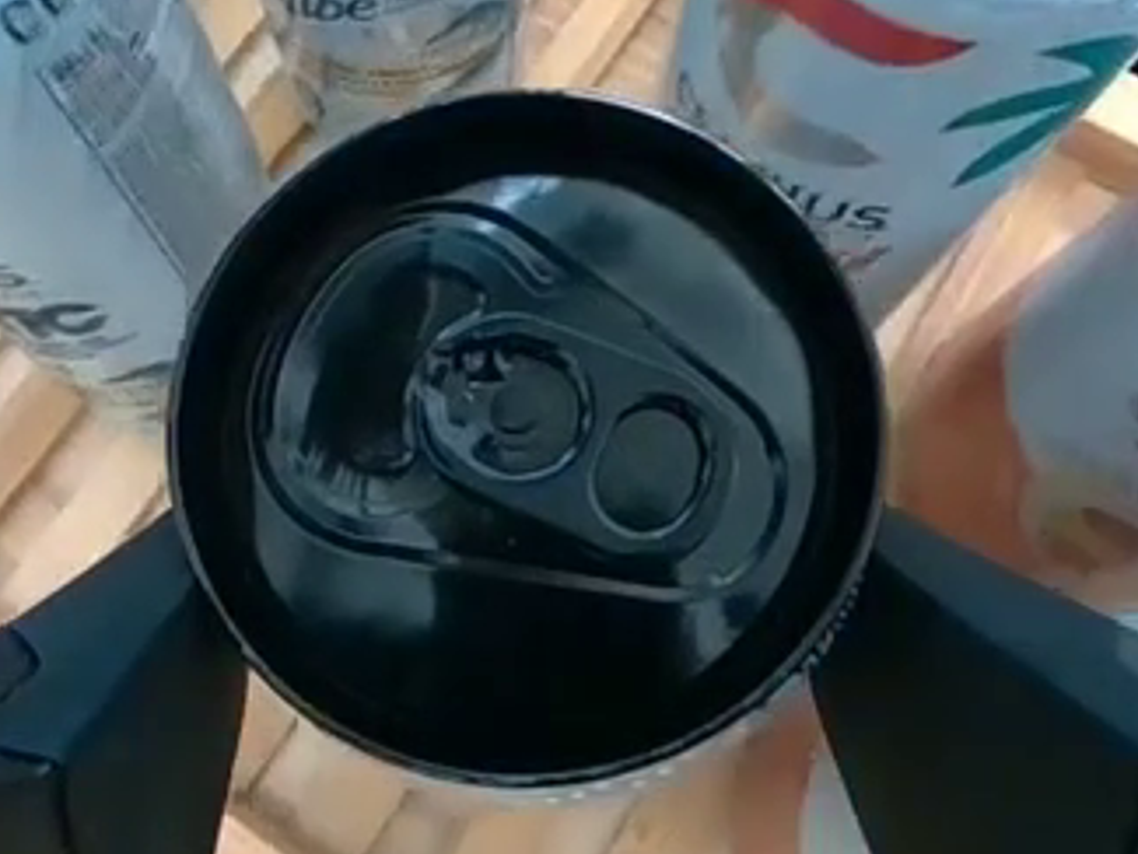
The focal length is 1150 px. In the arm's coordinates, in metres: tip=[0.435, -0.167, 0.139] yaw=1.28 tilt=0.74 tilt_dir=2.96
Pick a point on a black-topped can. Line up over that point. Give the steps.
Black-topped can: pixel (526, 407)
Going straight down, the gripper lands at: (537, 527)
Error right in the picture: about 0.000 m
Error up in the picture: about 0.005 m
Picture right, in the arm's axes = (cos(yaw), sin(yaw)) = (cos(1.28), sin(1.28)) = (0.287, 0.958)
Picture up, in the arm's axes = (-sin(yaw), cos(yaw)) = (-0.958, 0.287)
Move = error right * picture right + error up * picture up = 0.000 * (0.287, 0.958) + 0.005 * (-0.958, 0.287) = (-0.005, 0.001) m
Goal = tip + move = (0.435, -0.167) + (-0.005, 0.001) = (0.430, -0.166) m
Distance to move = sqrt((-0.005)^2 + 0.001^2) = 0.005 m
Already lined up (within 0.02 m)? 0.005 < 0.02, so yes
